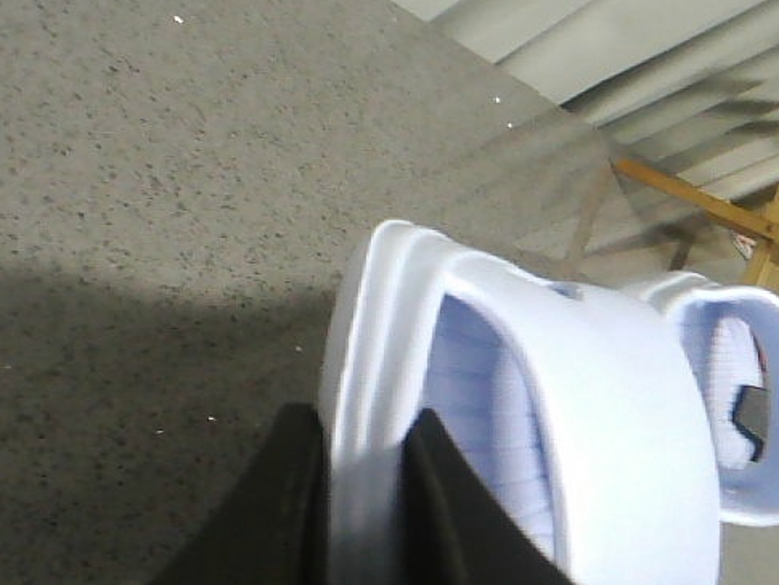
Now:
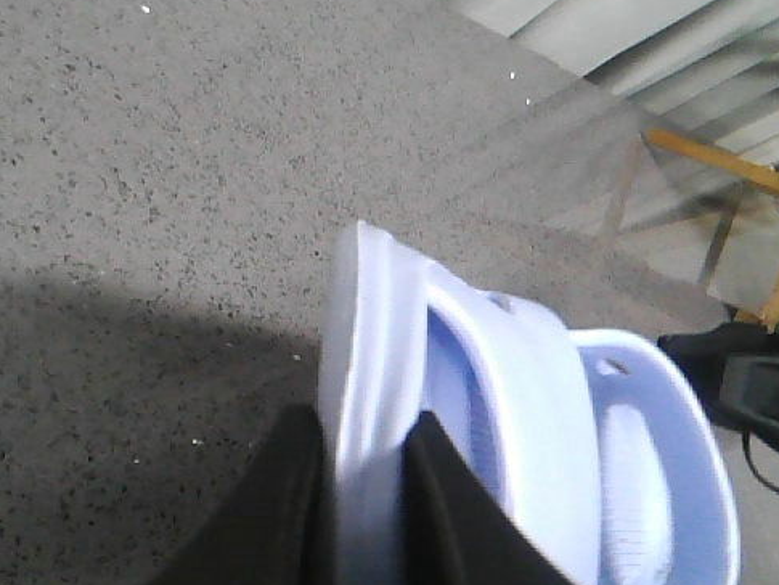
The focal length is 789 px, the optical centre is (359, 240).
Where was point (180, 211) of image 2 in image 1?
[203, 207]
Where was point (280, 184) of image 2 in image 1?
[289, 188]
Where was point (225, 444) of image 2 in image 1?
[235, 423]
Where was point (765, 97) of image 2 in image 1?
[725, 135]
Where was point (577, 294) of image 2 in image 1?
hidden
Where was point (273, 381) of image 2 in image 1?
[278, 368]
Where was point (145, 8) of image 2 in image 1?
[178, 19]
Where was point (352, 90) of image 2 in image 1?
[354, 105]
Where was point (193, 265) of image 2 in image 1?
[213, 258]
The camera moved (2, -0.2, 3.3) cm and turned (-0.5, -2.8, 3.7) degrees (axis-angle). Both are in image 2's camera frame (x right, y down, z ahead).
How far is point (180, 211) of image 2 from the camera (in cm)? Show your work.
In image 1: (203, 207)
Lens distortion: small
With the camera's turn undone = (203, 207) rotated by (0.5, 2.8, -3.7) degrees = (241, 209)
Parallax in x = 241 - 180 = 61 px
Pixels from centre = 241 - 359 = -118 px
Depth = (focal length * move right - pixels from centre * move ahead) / parallax = (789 * 2 - (-118) * 3.3) / 61 = (1578 - (-389.4)) / 61 = 1967.4 / 61 = 32.3 cm
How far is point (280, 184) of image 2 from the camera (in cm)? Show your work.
In image 1: (289, 188)
Lens distortion: small
With the camera's turn undone = (289, 188) rotated by (0.5, 2.8, -3.7) degrees = (324, 185)
Parallax in x = 324 - 280 = 44 px
Pixels from centre = 324 - 359 = -35 px
Depth = (focal length * move right - pixels from centre * move ahead) / parallax = (789 * 2 - (-35) * 3.3) / 44 = (1578 - (-115.5)) / 44 = 1693.5 / 44 = 38.5 cm
